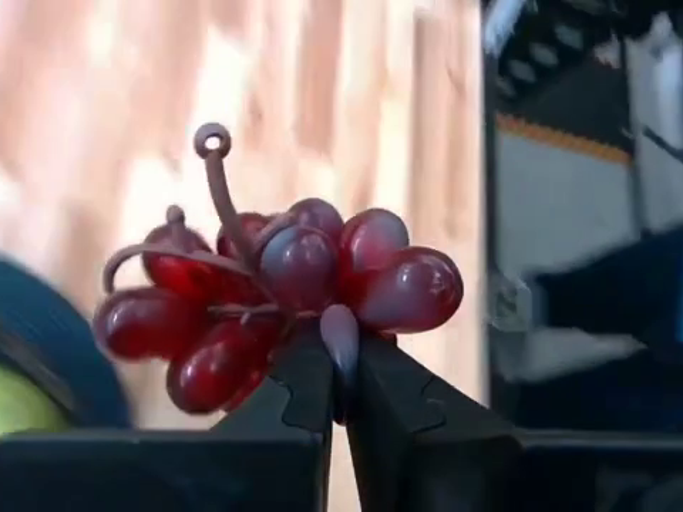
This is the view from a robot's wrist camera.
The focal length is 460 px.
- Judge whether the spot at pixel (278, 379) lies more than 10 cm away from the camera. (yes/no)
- No
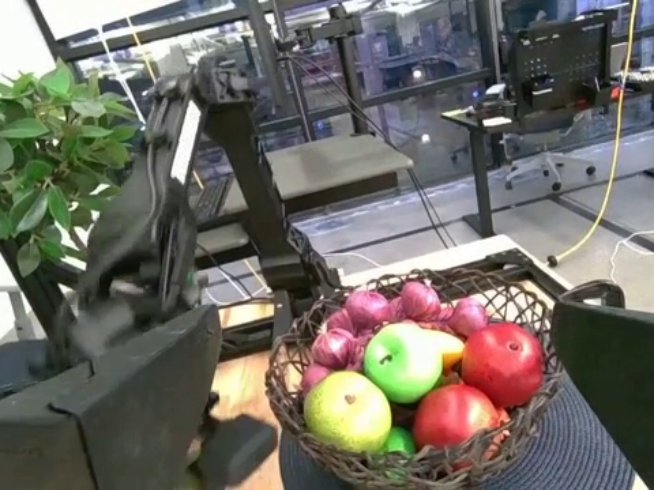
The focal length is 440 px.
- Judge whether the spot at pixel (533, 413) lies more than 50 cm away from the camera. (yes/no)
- No
